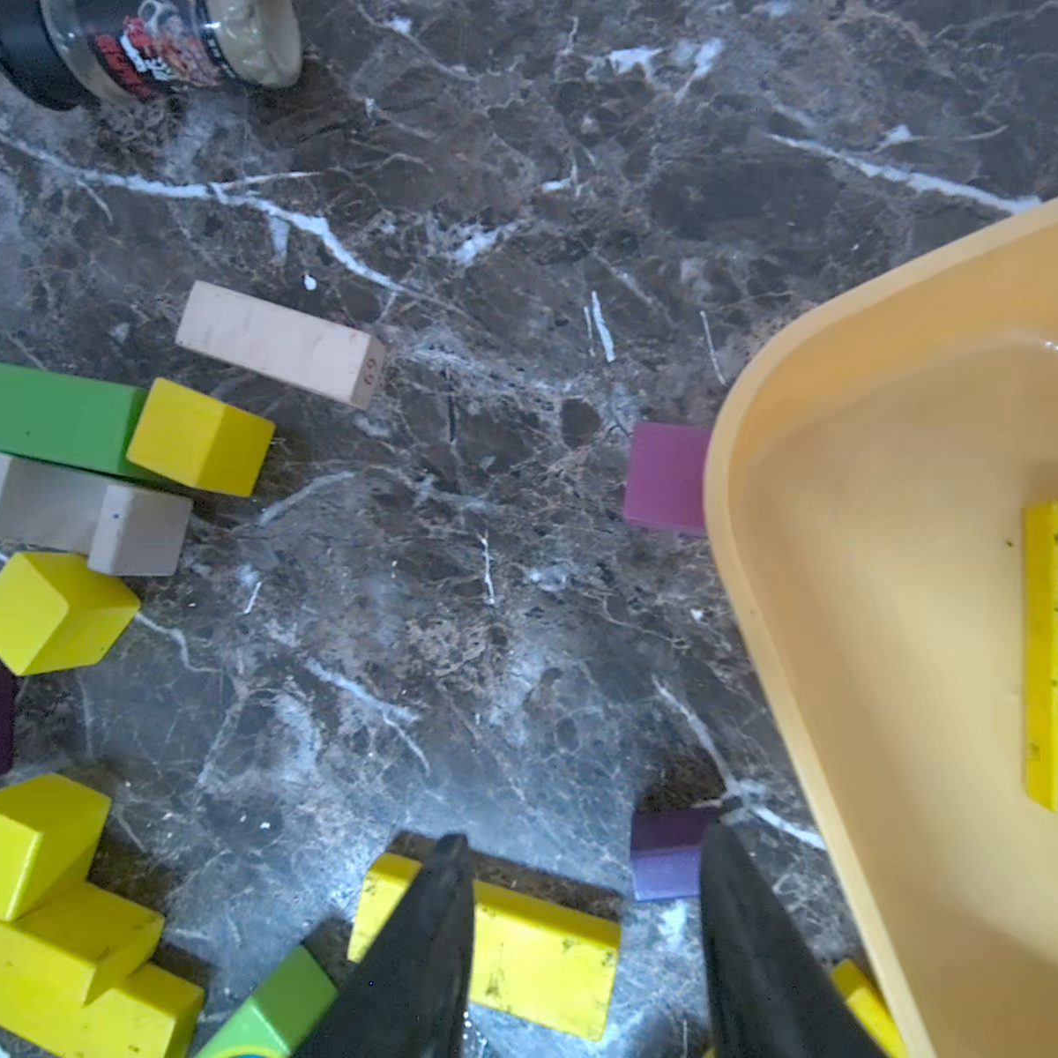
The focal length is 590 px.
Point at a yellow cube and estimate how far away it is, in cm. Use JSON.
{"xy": [197, 443], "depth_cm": 20.6}
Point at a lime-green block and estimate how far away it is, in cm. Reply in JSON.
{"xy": [279, 1001], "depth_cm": 19.7}
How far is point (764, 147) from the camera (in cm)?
22.4
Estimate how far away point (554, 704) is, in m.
0.217
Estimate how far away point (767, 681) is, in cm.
14.6
